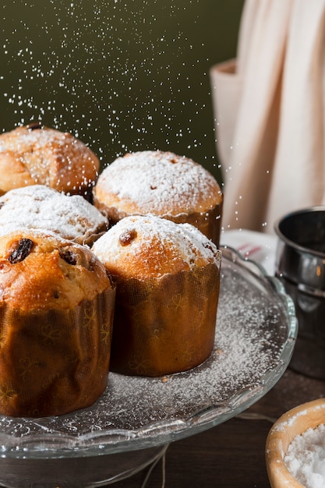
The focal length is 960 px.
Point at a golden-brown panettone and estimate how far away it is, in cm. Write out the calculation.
Position in the image: (160, 295)
Endpoints: (154, 217), (167, 373)
Apparent size = √((167 - 154)² + (373 - 217)²) = 157 px
Actual size ≈ 9.2 cm
Depth = focal length · actual size / apparent size = 960 · 9.2 / 157 = 56.3 cm
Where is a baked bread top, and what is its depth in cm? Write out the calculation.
Position in the image: (153, 248)
Endpoints: (92, 248), (220, 251)
Apparent size = √((220 - 92)² + (251 - 248)²) = 128 px
Actual size ≈ 7.5 cm
Depth = focal length · actual size / apparent size = 960 · 7.5 / 128 = 56.2 cm
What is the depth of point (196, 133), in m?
0.57
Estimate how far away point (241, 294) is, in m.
0.68
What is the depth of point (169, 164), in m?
0.63
